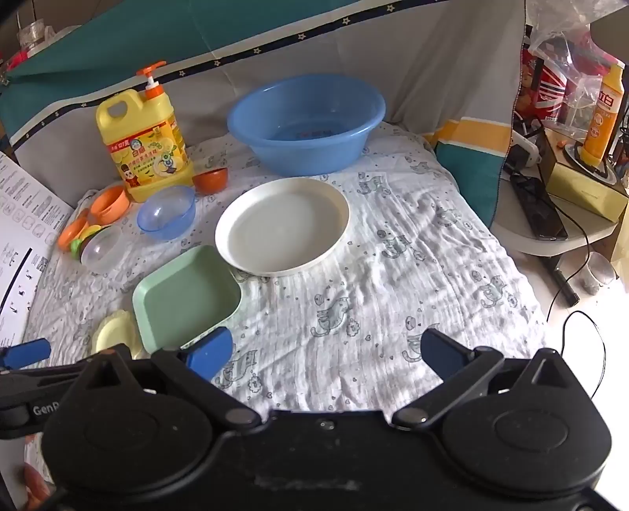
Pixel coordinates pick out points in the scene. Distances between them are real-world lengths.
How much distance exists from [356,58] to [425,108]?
7.24 inches

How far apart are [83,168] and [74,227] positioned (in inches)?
7.73

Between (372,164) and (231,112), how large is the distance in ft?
0.90

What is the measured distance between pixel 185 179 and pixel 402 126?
480 mm

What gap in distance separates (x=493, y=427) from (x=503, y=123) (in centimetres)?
50.5

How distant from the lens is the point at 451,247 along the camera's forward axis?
354mm

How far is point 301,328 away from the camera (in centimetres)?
30.4

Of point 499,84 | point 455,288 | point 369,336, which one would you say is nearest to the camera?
point 369,336

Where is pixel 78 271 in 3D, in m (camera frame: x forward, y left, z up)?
(0.406, 0.468, -0.021)

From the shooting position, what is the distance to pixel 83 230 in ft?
1.48

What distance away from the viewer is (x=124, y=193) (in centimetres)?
49.0

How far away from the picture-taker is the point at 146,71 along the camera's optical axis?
0.34 m

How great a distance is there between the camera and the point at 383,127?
575 millimetres

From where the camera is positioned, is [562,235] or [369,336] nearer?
[369,336]

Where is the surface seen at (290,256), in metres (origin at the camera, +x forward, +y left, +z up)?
(0.373, 0.045, 0.005)

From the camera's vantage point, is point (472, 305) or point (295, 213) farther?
point (295, 213)

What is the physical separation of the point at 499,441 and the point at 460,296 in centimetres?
29.4

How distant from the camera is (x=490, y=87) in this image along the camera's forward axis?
38.3 cm

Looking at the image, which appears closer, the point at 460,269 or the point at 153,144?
the point at 460,269

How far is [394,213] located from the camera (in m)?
0.41

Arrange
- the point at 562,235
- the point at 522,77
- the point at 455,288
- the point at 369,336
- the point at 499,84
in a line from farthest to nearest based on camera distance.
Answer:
the point at 522,77
the point at 562,235
the point at 499,84
the point at 455,288
the point at 369,336

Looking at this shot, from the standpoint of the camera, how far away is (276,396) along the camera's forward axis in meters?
0.26

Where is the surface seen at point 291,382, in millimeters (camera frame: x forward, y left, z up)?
(266, 33, -119)
